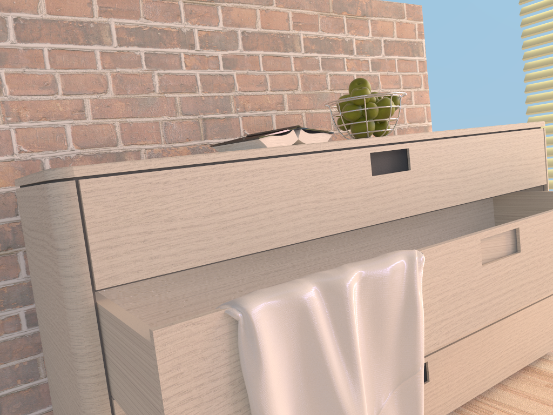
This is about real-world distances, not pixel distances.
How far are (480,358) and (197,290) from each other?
2.19ft

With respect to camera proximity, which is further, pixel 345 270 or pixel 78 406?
pixel 78 406

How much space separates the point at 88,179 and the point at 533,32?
2.95 meters

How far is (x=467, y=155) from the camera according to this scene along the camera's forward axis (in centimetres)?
104

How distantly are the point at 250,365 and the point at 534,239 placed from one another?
1.86 feet

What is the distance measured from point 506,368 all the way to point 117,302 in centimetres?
91

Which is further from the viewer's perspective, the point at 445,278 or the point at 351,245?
the point at 351,245

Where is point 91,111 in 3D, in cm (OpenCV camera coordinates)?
(-40, -21, 104)

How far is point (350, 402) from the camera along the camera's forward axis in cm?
54

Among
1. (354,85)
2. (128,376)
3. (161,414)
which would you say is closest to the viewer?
(161,414)

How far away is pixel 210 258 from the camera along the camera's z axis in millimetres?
701

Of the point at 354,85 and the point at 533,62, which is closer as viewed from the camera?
the point at 354,85

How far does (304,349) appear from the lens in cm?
52

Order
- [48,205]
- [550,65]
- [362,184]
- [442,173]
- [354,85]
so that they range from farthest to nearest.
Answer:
1. [550,65]
2. [354,85]
3. [442,173]
4. [362,184]
5. [48,205]

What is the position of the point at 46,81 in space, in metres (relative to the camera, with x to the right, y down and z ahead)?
(-0.47, -0.26, 0.99)

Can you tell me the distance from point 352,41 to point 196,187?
0.97 metres

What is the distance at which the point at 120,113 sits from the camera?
107 cm

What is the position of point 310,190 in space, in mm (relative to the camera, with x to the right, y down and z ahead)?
(56, -28, 801)

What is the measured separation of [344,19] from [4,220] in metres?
1.07

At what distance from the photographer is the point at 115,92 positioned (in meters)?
1.07

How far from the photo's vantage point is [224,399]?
1.57 ft

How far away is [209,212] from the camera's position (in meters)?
0.70

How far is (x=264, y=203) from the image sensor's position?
750 mm
